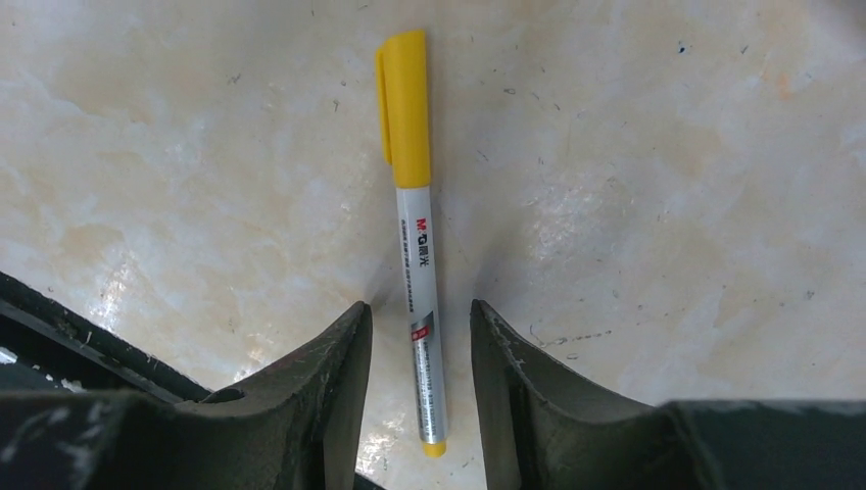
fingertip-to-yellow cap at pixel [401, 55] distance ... 79 millimetres
